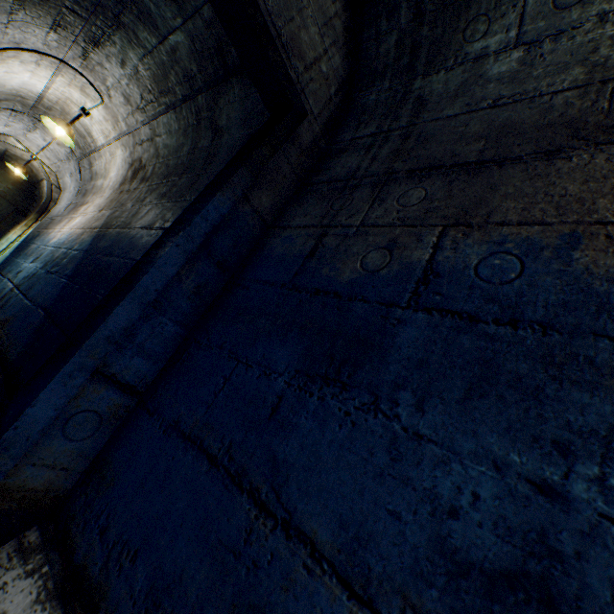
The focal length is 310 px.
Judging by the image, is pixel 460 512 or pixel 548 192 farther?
pixel 548 192

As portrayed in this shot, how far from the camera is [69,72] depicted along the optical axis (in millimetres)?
3703

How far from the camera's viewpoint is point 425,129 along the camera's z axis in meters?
1.41

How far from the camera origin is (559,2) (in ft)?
4.01

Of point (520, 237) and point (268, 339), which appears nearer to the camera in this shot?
point (520, 237)

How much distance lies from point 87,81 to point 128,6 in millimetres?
1513

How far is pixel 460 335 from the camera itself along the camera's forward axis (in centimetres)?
77

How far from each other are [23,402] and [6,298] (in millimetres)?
3621

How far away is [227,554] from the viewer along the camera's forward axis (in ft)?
2.35

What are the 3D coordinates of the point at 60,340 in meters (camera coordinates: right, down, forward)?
(-1.60, 0.22, 2.00)

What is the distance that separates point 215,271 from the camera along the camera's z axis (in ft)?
4.59

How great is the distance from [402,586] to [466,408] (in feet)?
1.15

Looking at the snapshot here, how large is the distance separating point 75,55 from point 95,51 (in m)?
0.37

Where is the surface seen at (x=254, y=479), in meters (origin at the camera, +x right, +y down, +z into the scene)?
(-0.14, 0.45, 0.80)

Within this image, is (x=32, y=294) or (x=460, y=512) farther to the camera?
(x=32, y=294)

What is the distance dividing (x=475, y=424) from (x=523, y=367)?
0.16m

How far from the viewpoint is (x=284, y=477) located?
76cm

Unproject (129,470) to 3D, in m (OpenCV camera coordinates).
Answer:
(-0.59, 0.54, 1.02)

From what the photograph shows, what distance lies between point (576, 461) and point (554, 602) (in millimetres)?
212

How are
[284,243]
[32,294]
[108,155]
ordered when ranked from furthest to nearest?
[108,155] → [32,294] → [284,243]

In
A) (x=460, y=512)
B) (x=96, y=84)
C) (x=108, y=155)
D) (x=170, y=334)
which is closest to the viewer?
(x=460, y=512)

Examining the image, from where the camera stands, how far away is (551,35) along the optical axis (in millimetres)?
1219

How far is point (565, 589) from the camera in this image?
460mm
